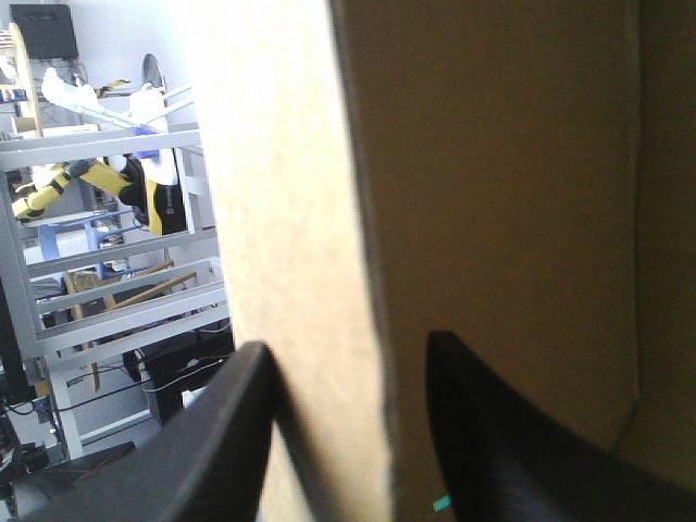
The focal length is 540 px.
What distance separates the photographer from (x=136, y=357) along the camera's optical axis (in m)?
2.585

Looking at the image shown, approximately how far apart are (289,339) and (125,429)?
9.076 ft

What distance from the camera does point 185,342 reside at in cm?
261.0

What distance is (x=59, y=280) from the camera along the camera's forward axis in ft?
11.191

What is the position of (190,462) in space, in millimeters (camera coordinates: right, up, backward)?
(-21, -31, -73)

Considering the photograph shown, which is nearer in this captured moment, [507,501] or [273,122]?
[507,501]

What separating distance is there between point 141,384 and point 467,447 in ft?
9.026

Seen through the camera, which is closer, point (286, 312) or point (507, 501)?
point (507, 501)

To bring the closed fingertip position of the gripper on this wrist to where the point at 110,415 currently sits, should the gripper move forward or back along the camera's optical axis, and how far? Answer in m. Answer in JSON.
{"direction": "forward", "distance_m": 2.414}

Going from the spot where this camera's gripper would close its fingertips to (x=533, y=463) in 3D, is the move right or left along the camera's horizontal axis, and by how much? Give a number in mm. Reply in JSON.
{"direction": "right", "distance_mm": 22}

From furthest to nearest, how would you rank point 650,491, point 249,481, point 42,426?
1. point 42,426
2. point 249,481
3. point 650,491

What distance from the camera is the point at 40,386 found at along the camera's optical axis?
2.127 metres

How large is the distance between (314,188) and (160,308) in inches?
94.31

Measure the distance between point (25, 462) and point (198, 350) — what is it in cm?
81.1

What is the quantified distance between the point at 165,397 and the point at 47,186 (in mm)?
1712

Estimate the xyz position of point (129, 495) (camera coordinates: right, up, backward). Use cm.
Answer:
(-2.6, -3.1, -6.5)

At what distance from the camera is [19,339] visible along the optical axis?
1900mm

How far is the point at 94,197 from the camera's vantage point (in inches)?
154.29

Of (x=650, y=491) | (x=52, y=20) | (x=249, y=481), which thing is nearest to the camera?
(x=650, y=491)

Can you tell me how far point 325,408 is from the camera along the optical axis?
4.03 inches

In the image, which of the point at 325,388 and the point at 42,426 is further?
the point at 42,426

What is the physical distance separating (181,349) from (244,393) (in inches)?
103.58

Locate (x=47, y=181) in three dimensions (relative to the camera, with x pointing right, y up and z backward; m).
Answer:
(-1.841, 0.330, -3.371)

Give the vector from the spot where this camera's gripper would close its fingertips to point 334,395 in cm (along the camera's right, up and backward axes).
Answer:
(-0.3, 0.2, 2.1)

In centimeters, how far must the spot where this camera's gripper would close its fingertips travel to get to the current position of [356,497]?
2.6

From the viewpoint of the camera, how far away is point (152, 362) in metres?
2.470

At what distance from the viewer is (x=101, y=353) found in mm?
2274
